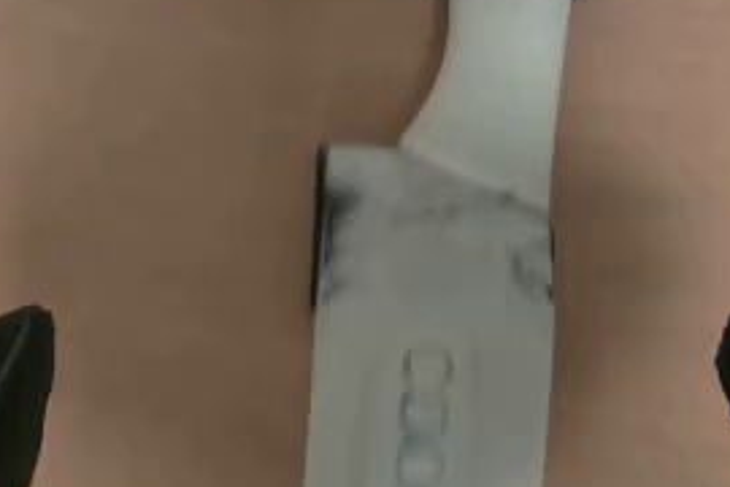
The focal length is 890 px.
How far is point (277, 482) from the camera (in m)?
0.18
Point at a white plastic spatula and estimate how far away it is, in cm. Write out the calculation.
Pixel: (431, 223)
Edges: (317, 337), (549, 358)
Apparent span = √((549 - 317)² + (358 - 337)²) = 233 px
Physical span ≈ 4.6 cm
Distance = focal length · physical span / apparent span = 890 · 4.6 / 233 = 17.6 cm
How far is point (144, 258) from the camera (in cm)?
18.8
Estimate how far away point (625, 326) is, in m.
0.19
